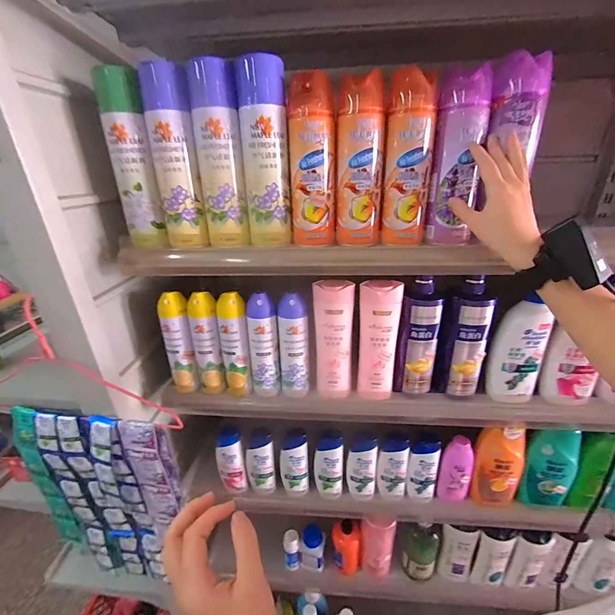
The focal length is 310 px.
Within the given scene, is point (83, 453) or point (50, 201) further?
point (83, 453)

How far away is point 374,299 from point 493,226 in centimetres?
18.7

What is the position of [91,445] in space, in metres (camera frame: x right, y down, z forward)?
(-0.336, 0.214, 0.484)

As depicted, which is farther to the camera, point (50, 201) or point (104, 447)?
point (104, 447)

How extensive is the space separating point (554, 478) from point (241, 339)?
0.668 meters

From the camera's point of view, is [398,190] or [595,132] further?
[595,132]

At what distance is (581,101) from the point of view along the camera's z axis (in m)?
0.629

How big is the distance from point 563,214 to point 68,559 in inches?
58.44

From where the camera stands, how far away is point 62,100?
0.421 metres

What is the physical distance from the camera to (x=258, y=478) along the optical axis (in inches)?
26.82

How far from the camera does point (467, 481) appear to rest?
631mm

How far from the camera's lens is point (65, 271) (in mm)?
396

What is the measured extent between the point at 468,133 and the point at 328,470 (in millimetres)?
635

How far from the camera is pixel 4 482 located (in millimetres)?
693

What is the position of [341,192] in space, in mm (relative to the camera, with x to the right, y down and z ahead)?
(48, -162, 438)

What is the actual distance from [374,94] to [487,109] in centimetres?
14.2

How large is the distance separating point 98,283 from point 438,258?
50.1 cm

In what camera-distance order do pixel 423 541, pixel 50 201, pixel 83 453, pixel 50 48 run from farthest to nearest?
1. pixel 423 541
2. pixel 83 453
3. pixel 50 48
4. pixel 50 201

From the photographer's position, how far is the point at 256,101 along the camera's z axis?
40.7cm

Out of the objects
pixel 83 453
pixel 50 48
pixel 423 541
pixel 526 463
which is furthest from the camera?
pixel 423 541

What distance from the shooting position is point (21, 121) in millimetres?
342

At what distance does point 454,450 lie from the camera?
0.623 m

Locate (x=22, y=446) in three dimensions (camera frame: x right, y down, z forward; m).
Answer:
(-0.476, 0.231, 0.519)
